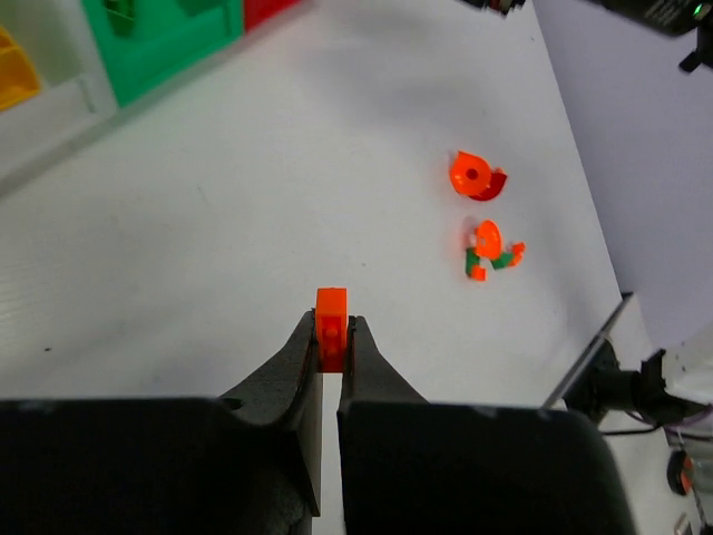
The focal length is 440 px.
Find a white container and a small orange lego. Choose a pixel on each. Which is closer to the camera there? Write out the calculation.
White container: pixel (75, 99), depth ≈ 24.0 cm
Small orange lego: pixel (474, 178), depth ≈ 52.5 cm
Compare the depths: 24.0 < 52.5
Answer: white container
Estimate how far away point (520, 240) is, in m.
0.616
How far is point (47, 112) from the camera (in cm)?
23.1
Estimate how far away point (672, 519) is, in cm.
83.6
